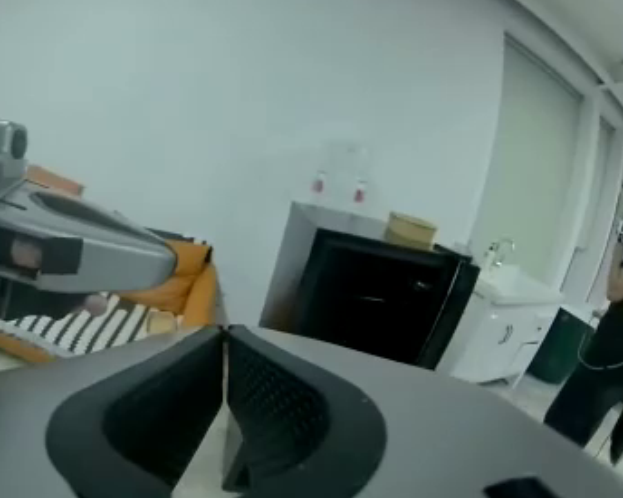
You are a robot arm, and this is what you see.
**Question:** Where in the image can you see any container?
**Answer:** (408, 229)

**Question:** What depth does the camera see the surface at (221, 20) at?
**Answer:** 1.02 meters

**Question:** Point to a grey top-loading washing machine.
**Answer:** I can't tell, because I don't see any grey top-loading washing machine.

